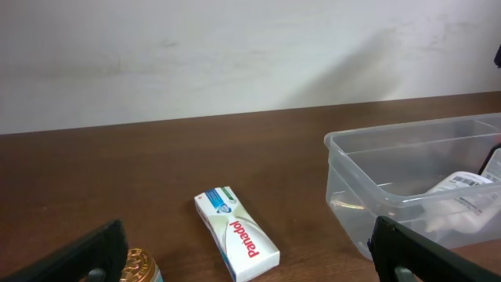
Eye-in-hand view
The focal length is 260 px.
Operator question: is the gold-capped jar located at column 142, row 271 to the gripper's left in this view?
Yes
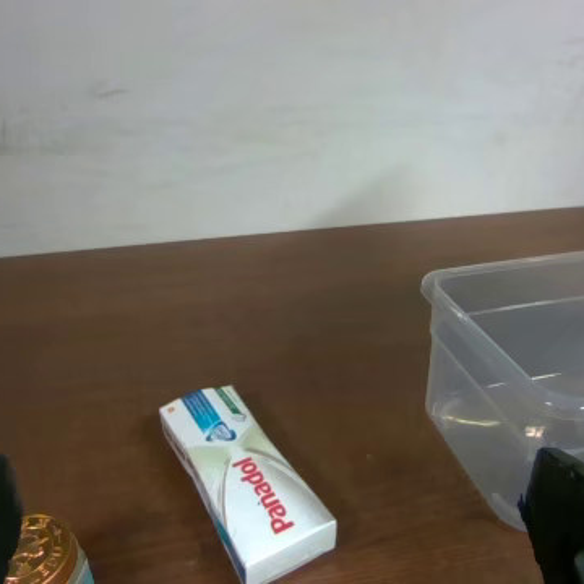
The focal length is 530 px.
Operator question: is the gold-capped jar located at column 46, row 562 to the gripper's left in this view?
Yes
